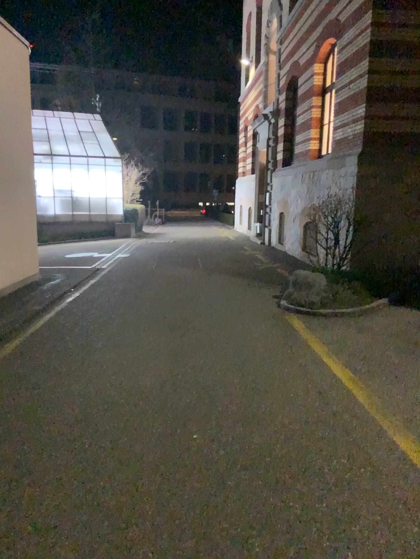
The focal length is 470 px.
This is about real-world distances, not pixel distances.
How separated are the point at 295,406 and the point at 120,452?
4.31 feet

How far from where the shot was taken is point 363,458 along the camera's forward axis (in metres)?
2.71

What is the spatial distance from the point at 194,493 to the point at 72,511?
24.1 inches

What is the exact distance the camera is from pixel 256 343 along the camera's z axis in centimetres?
488

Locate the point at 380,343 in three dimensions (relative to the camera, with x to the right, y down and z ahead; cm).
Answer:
(176, 71, 477)

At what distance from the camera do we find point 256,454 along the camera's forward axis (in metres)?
2.78

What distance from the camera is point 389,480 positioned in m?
2.50

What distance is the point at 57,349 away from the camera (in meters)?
4.72

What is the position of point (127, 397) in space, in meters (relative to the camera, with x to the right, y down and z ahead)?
(-0.64, 0.96, 3.60)

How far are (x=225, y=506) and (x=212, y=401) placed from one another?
1.22m

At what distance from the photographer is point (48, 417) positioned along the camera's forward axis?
331 cm

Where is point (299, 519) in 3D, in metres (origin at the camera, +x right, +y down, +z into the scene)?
(0.43, 1.17, 2.21)

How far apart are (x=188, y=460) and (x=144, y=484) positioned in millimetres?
321

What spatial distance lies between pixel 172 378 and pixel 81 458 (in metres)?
1.31

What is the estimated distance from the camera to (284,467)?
2.64 meters

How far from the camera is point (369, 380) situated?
3865 millimetres

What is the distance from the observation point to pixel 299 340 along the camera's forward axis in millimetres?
4906
